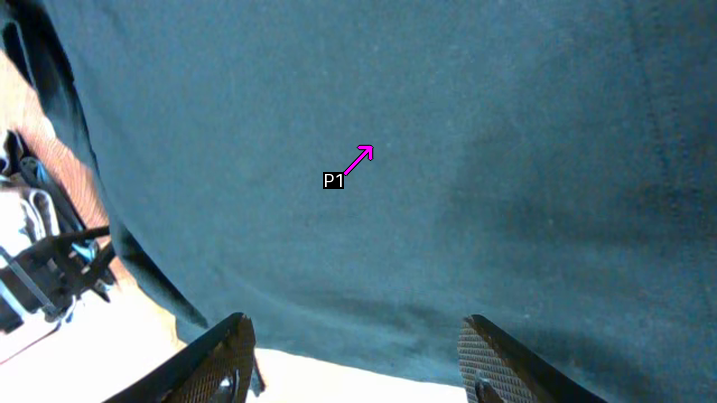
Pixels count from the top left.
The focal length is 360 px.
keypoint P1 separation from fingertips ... 12 centimetres
